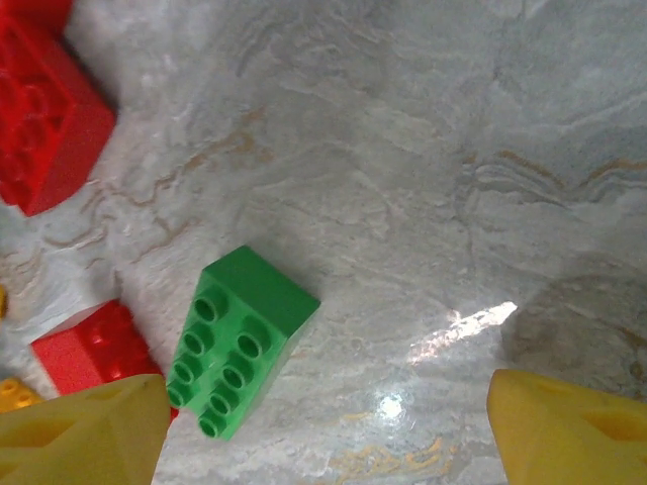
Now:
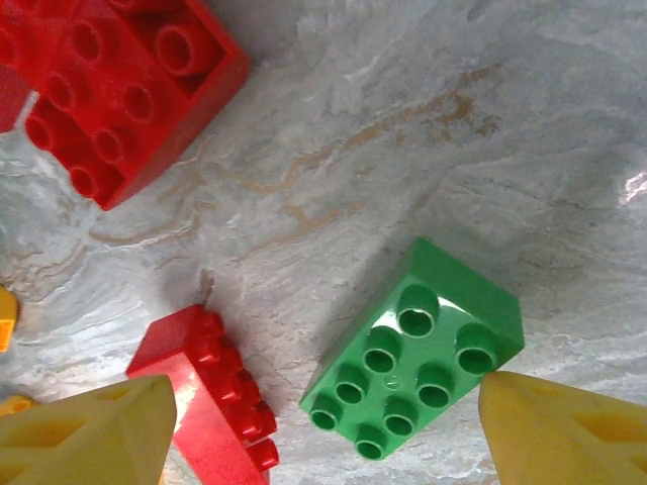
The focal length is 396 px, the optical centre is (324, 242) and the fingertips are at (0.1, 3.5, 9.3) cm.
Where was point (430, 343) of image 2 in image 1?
[226, 331]
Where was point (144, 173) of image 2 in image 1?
[50, 189]
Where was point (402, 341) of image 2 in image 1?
[211, 329]
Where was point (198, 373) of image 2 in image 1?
[88, 351]
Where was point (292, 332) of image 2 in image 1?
[178, 327]
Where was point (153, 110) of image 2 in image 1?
[32, 141]
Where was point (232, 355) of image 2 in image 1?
[135, 344]
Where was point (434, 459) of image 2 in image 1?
[296, 455]
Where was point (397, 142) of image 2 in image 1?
[213, 168]
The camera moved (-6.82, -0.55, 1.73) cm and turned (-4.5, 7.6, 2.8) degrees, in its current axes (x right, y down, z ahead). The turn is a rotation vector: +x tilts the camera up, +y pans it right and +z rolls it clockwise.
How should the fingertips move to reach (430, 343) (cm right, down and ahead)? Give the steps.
In image 1: (226, 331)
Lens distortion: small
Without the rotation = (226, 331) rotated by (4.5, -7.6, -2.8) degrees = (174, 308)
Shift in x = 174 - 430 = -256 px
Pixels from centre = 174 - 324 = -150 px
Depth = (focal length * move right - pixels from centre * move ahead) / shift = (396 * (-6.82) - (-150) * 1.73) / (-256) = (-2700.72 - (-259.5)) / (-256) = -2441.22 / (-256) = 9.5 cm
Right of the camera = (x - centre x) * depth / focal length = (430 - 324) * 9.5 / 396 = 2.5 cm
Down from the camera = (y - centre y) * depth / focal length = (343 - 242) * 9.5 / 396 = 2.4 cm
Offset = (right, down, depth) - fingertips = (2.5, 2.4, 9.5) - (0.1, 3.5, 9.3) = (2.4, -1.1, 0.2) cm
Would the fingertips close on that exact spot? maybe
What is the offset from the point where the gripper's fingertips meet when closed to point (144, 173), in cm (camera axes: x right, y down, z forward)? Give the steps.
In image 1: (50, 189)
Lens distortion: small
Without the rotation = (50, 189) rotated by (4.5, -7.6, -2.8) degrees = (-44, 166)
Shift in x = -44 - 144 = -188 px
Pixels from centre = -44 - 324 = -368 px
Depth = (focal length * move right - pixels from centre * move ahead) / shift = (396 * (-6.82) - (-368) * 1.73) / (-188) = (-2700.72 - (-636.64)) / (-188) = -2064.08 / (-188) = 11.0 cm
Right of the camera = (x - centre x) * depth / focal length = (144 - 324) * 11.0 / 396 = -5.0 cm
Down from the camera = (y - centre y) * depth / focal length = (173 - 242) * 11.0 / 396 = -1.9 cm
Offset = (right, down, depth) - fingertips = (-5.0, -1.9, 11.0) - (0.1, 3.5, 9.3) = (-5.1, -5.4, 1.7) cm
Would the fingertips close on that exact spot? no
